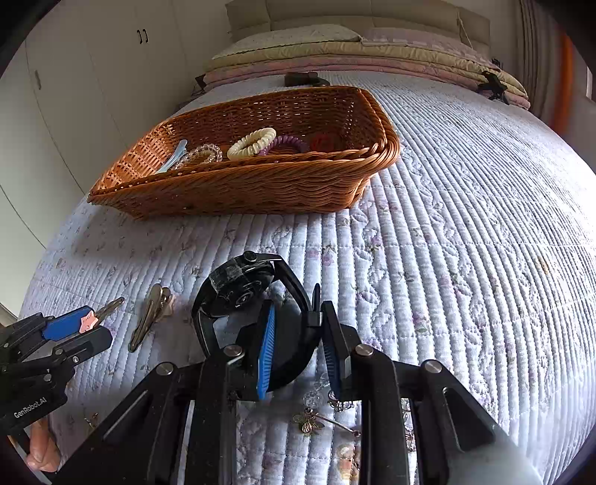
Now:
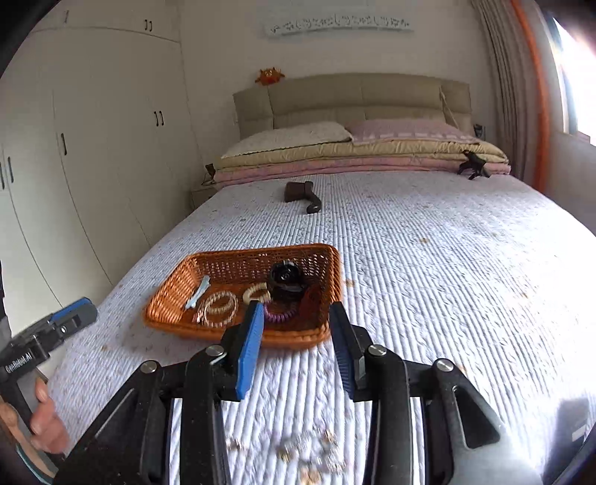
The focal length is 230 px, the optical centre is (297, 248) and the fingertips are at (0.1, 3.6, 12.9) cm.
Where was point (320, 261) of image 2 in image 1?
[342, 104]
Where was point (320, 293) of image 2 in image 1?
[346, 134]
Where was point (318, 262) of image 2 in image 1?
[340, 105]
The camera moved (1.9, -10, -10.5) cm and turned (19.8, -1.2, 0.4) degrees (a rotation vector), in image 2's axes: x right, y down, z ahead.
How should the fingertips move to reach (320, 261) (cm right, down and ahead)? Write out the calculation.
Same point in image 1: (342, 104)
Lens distortion: too large to triangulate
Depth ≈ 37.3 cm
Right of the camera = (x - centre x) · depth / focal length = (320 - 297) · 37.3 / 230 = 3.7 cm
Down from the camera = (y - centre y) · depth / focal length = (261 - 248) · 37.3 / 230 = 2.1 cm
From the fingertips = (right, down, depth) - fingertips = (3.7, 2.1, 37.3) - (0.1, 3.6, 12.9) = (3.6, -1.5, 24.4) cm
Is that point where the fingertips would close? no
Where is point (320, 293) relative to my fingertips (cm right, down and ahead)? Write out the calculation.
Same point in image 1: (346, 134)
Lens distortion: too large to triangulate
Depth ≈ 35.7 cm
Right of the camera ≈ 3.7 cm
Down from the camera ≈ 7.1 cm
From the fingertips = (right, down, depth) - fingertips = (3.7, 7.1, 35.7) - (0.1, 3.6, 12.9) = (3.6, 3.5, 22.8) cm
Is that point where the fingertips would close? no
